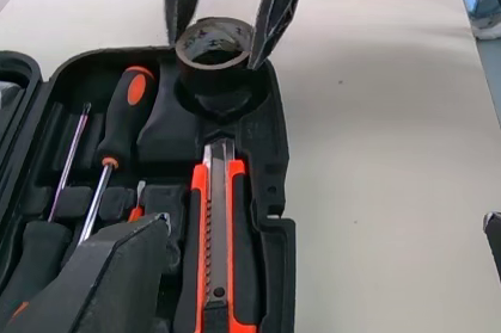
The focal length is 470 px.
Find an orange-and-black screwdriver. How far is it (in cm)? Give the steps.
Location: (120, 137)
Edge pixels: (97, 149), (129, 162)
Apparent size = sqrt((129 - 97)^2 + (162 - 149)^2) = 35 px
True size: about 1.9 cm
Distance = focal length * true size / apparent size = 470 * 1.9 / 35 = 25.5 cm
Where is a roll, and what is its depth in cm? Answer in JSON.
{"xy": [217, 48], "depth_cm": 29.0}
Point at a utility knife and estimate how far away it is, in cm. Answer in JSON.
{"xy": [217, 269], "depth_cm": 22.0}
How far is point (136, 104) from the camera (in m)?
0.280
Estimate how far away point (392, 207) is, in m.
0.269
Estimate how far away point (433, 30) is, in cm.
38.1
